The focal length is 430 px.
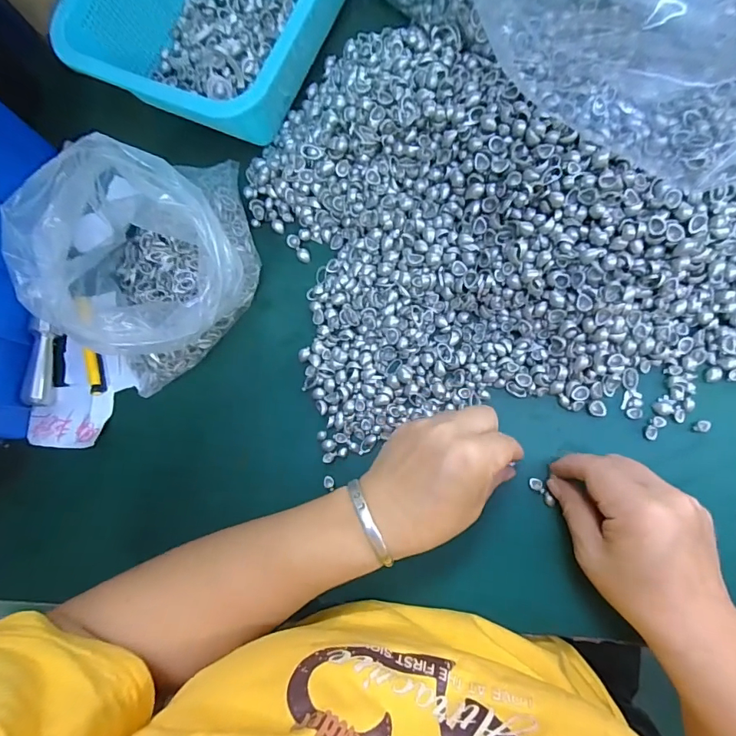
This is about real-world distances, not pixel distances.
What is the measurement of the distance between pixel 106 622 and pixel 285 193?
32.5cm

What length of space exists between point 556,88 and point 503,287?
13.6 centimetres

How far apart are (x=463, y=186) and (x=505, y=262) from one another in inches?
2.50

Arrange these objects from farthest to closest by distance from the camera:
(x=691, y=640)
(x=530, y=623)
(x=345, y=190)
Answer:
1. (x=345, y=190)
2. (x=530, y=623)
3. (x=691, y=640)

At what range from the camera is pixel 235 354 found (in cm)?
37.5

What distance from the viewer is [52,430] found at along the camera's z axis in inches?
15.15

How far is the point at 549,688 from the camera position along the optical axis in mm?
204

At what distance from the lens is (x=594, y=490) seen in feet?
0.806

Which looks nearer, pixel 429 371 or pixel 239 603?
pixel 239 603

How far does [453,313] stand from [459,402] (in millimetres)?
68

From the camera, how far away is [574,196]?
301mm

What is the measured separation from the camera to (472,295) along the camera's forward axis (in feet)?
1.069

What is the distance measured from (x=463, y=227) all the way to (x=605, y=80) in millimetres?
132

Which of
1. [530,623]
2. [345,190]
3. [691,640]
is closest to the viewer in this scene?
[691,640]

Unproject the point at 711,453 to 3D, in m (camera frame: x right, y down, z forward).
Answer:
(0.236, 0.059, 0.283)

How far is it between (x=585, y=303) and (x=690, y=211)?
0.083 metres

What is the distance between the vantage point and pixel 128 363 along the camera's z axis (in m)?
0.376

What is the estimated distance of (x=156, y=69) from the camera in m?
0.420

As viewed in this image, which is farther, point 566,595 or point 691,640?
point 566,595

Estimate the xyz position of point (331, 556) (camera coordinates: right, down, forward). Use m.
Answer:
(-0.021, 0.112, 0.248)

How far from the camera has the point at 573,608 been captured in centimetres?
28.3

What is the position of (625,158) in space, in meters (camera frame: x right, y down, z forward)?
(0.170, -0.136, 0.293)

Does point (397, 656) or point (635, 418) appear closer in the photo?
point (397, 656)
